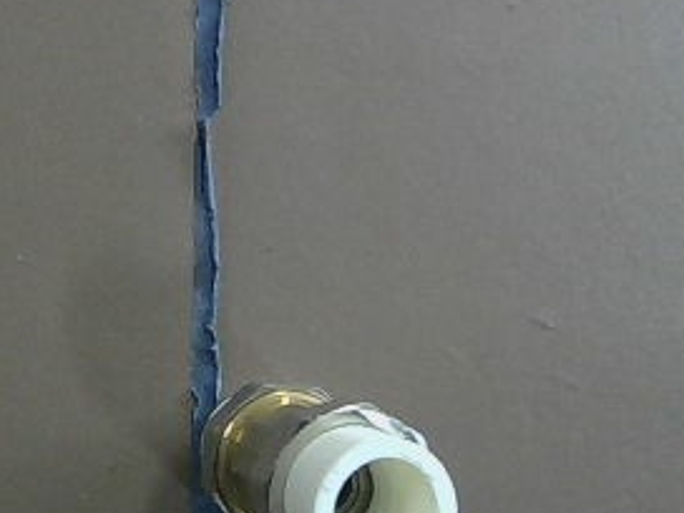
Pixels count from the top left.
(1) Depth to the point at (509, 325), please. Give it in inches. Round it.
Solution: 15 inches, roughly.
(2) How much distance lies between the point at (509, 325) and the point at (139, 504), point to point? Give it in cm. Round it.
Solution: It comes to 13 centimetres.
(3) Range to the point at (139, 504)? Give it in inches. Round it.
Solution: Roughly 13 inches.
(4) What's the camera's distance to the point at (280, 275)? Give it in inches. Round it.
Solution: The point at (280, 275) sits about 14 inches away.
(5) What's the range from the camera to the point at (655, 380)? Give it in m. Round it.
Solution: It's roughly 0.39 metres from the lens.
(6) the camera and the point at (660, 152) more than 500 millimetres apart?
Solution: nope
